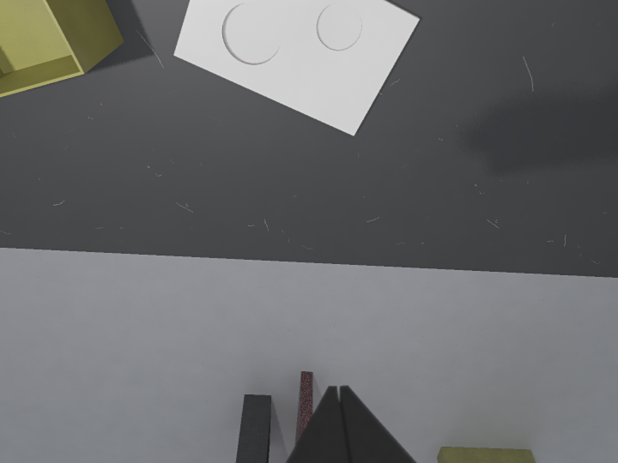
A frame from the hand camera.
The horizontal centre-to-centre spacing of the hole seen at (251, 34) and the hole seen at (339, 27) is 0.06 m.
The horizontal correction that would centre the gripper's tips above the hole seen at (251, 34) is 0.06 m.
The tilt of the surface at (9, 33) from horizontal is 0°.
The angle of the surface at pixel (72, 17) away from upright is 0°.
